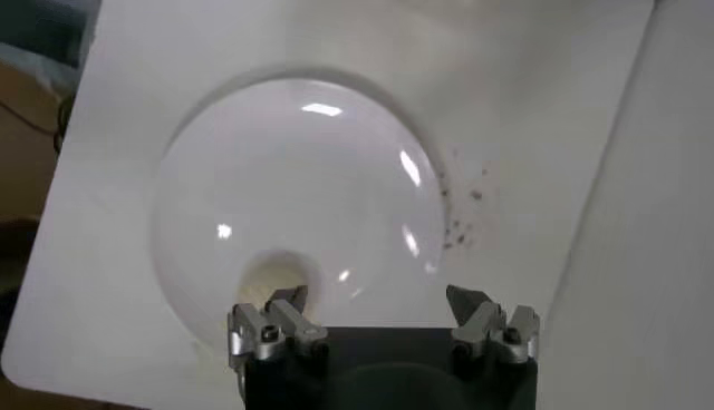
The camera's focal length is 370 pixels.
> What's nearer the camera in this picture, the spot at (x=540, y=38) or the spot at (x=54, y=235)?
It looks like the spot at (x=54, y=235) is nearer.
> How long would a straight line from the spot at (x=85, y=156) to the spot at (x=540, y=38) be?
Around 52.6 cm.
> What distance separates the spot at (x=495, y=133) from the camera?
That's 44.1 cm.
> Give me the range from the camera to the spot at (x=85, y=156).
I'd estimate 37.4 cm.
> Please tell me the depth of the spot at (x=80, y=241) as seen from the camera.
Its depth is about 38.0 cm.
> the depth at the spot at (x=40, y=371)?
Estimated at 38.7 cm.
